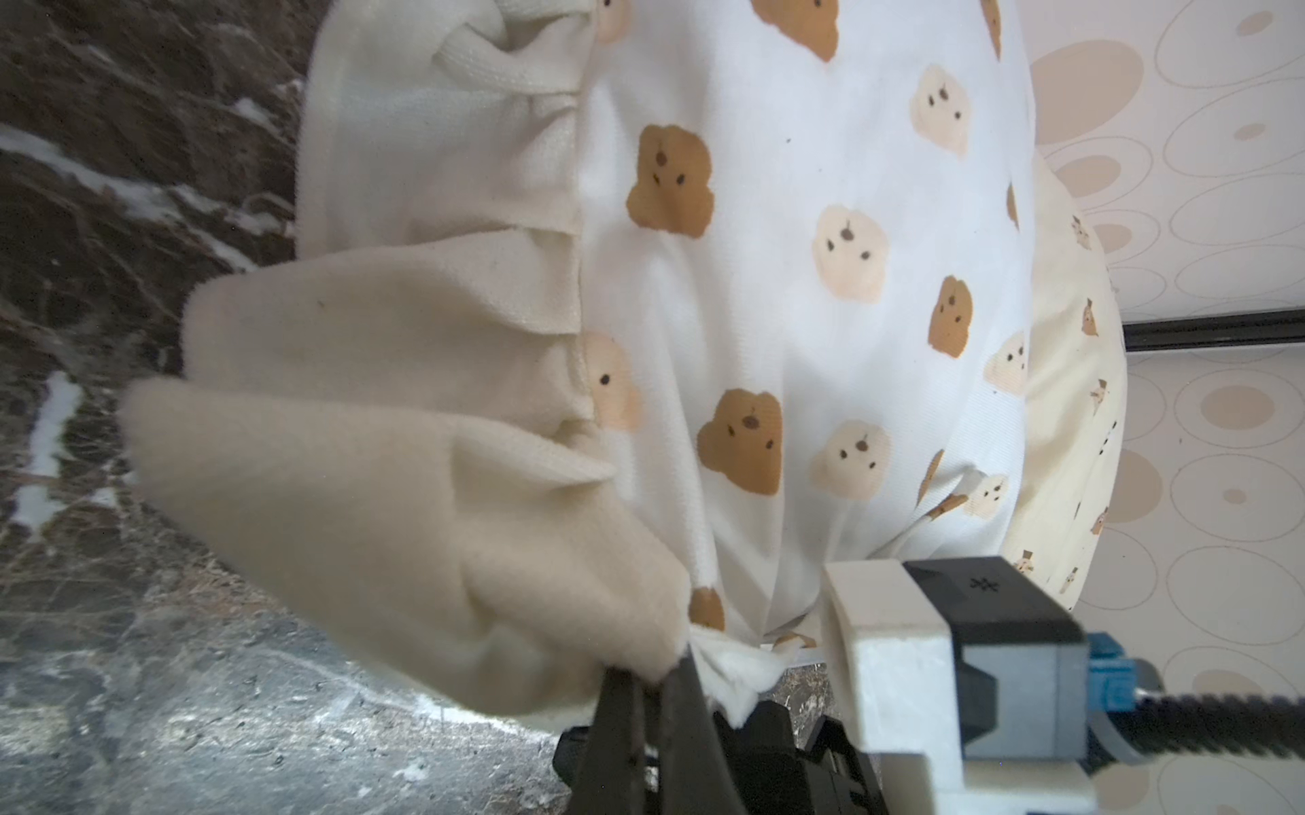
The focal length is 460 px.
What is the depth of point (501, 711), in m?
0.090
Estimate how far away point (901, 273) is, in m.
0.163
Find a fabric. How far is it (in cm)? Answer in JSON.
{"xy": [1076, 363], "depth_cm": 36.9}
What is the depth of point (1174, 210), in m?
0.510
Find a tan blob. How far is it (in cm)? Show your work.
Location: (673, 202)
Edges: (636, 171), (708, 187)
Apparent size = sqrt((708 - 636)^2 + (187 - 171)^2) = 74 px
Physical size ≈ 2.1 cm
Distance from the camera = focal length * physical size / apparent size = 460 * 2.1 / 74 = 13.1 cm
